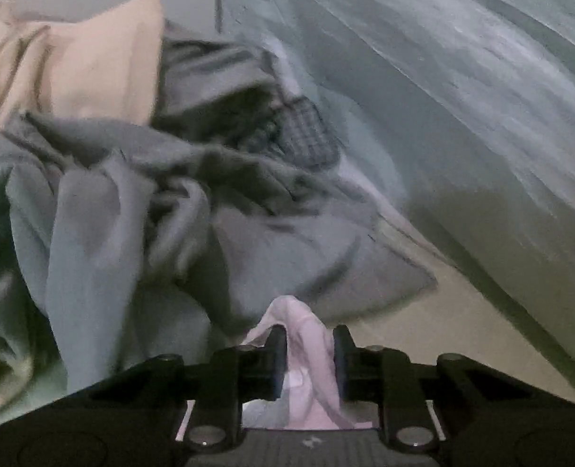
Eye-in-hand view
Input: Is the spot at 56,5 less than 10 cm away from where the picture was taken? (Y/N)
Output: N
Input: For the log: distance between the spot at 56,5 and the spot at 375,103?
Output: ~39.6 cm
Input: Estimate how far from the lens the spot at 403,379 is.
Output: ~8.0 cm
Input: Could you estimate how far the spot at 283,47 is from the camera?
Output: ~40.1 cm
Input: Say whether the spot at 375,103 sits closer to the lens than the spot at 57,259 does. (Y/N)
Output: N
